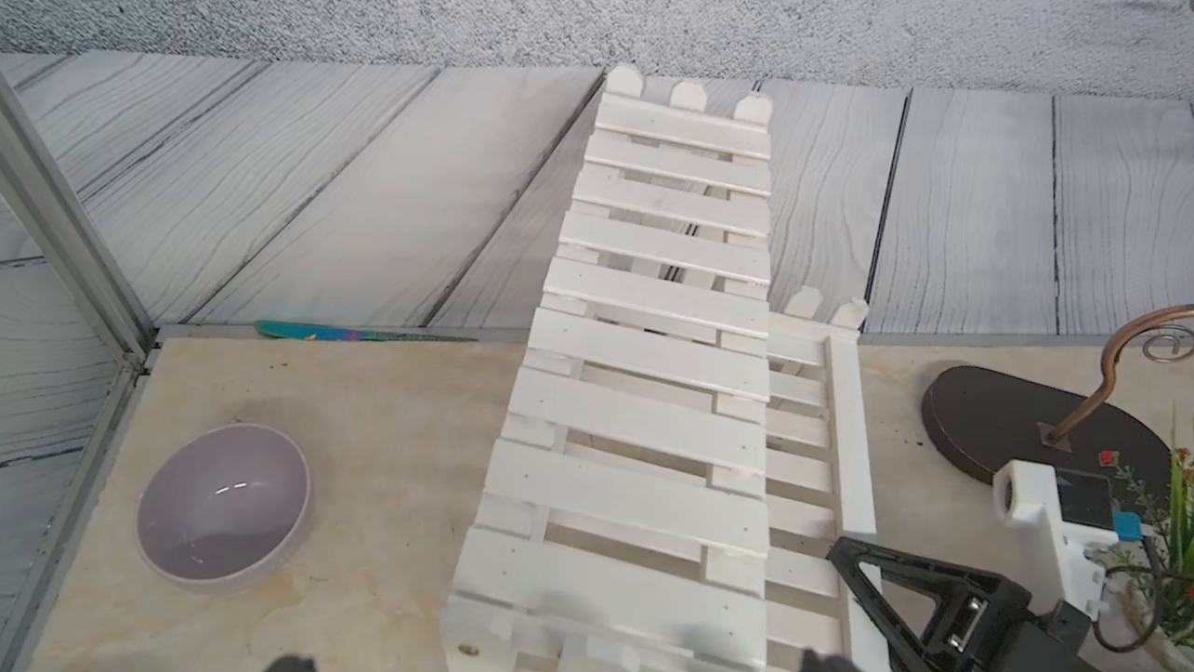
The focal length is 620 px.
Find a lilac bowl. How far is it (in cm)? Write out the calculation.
Position in the image: (223, 507)
Opposite edges: (178, 449), (269, 560)
Apparent span = √((269 - 178)² + (560 - 449)²) = 144 px
Physical span ≈ 10.2 cm
Distance from the camera = focal length · physical span / apparent span = 620 · 10.2 / 144 = 43.9 cm
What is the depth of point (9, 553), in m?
0.468
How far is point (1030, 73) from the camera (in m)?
0.479
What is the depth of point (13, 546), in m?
0.471
